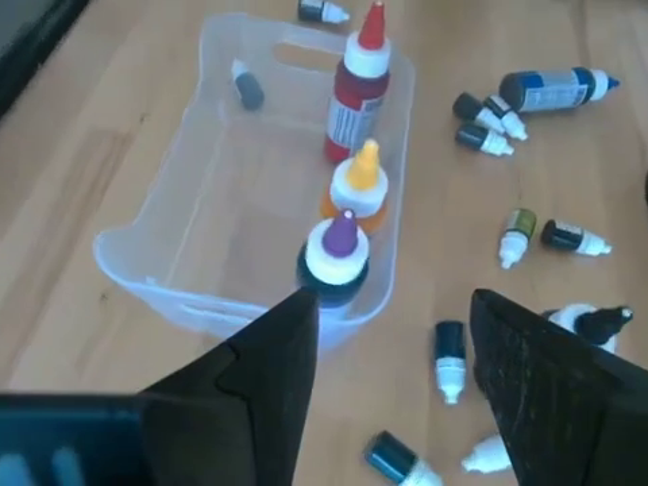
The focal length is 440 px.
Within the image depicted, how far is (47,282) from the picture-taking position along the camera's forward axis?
0.28 metres

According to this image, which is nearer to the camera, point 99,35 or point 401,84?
point 401,84

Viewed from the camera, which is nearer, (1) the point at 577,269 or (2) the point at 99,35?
(1) the point at 577,269

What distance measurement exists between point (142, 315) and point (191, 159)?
12.1 centimetres

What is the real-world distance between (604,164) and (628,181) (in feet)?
0.08

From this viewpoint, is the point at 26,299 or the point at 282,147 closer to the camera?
the point at 26,299

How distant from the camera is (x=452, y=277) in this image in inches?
11.85

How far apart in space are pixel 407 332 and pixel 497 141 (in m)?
0.18

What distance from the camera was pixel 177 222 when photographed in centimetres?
30.5

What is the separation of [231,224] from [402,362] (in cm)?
14.7

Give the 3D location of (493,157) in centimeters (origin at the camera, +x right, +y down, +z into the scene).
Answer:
(14.3, -7.2, 35.9)

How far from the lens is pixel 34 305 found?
27.0cm

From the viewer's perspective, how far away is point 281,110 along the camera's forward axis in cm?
35.7

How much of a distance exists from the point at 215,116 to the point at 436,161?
0.18 meters

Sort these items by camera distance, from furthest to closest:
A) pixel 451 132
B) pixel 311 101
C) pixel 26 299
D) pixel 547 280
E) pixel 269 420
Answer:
pixel 451 132 → pixel 311 101 → pixel 547 280 → pixel 26 299 → pixel 269 420

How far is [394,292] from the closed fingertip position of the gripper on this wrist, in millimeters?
188

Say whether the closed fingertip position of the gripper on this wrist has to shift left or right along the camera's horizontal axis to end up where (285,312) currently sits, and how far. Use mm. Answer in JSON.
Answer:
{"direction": "left", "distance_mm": 26}

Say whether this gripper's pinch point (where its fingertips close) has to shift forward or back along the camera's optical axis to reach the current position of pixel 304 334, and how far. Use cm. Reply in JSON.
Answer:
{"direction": "back", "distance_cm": 1.8}

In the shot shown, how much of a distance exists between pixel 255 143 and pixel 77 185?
5.00 inches

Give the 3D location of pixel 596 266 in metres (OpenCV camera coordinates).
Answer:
(0.205, 0.018, 0.315)

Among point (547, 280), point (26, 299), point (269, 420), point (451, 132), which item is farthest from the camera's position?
point (451, 132)

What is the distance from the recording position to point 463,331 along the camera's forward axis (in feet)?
0.88

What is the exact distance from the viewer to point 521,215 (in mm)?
311

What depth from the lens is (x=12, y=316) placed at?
266 millimetres

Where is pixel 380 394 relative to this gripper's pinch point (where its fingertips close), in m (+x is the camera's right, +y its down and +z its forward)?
(0.016, 0.072, 0.151)

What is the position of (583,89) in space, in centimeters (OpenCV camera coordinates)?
(23.2, -13.7, 37.3)

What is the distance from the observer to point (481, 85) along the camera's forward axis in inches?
15.82
